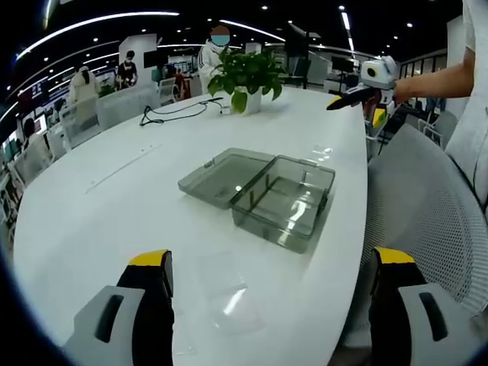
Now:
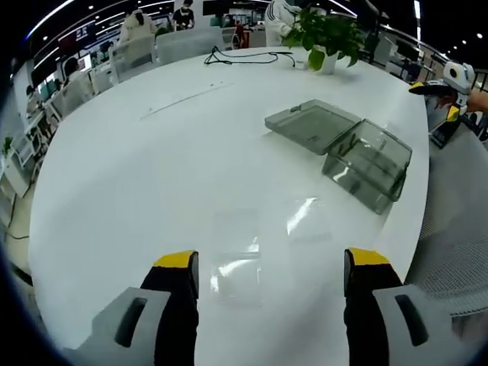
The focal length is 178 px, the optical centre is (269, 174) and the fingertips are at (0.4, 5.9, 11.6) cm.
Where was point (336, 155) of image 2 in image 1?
[244, 205]
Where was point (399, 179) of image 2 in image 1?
[320, 209]
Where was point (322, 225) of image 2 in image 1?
[236, 279]
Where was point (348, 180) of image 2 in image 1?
[259, 228]
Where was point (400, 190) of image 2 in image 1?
[322, 220]
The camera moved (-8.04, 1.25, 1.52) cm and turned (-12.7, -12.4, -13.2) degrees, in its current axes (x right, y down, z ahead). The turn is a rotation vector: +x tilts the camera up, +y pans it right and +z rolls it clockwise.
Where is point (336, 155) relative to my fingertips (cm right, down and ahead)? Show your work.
Match in image 1: (244, 205)
Lens distortion: too large to triangulate
Depth ≈ 21.6 cm
Right of the camera ≈ 8.7 cm
Down from the camera ≈ -2.4 cm
Offset = (right, down, depth) - fingertips = (8.7, -2.4, 21.6) - (0.4, 5.9, 11.6) = (8.3, -8.3, 10.0) cm
Between the fingers? no
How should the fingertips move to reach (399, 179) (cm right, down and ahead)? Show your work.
Match in image 1: (320, 209)
Lens distortion: too large to triangulate
Depth ≈ 21.9 cm
Right of the camera ≈ 19.8 cm
Down from the camera ≈ 0.9 cm
Offset = (right, down, depth) - fingertips = (19.8, 0.9, 21.9) - (0.4, 5.9, 11.6) = (19.4, -5.0, 10.3) cm
Between the fingers? no
